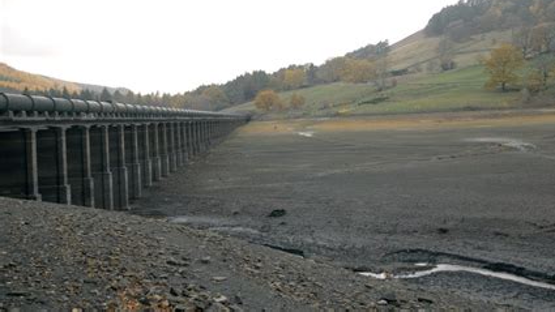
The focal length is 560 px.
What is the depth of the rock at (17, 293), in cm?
876.6
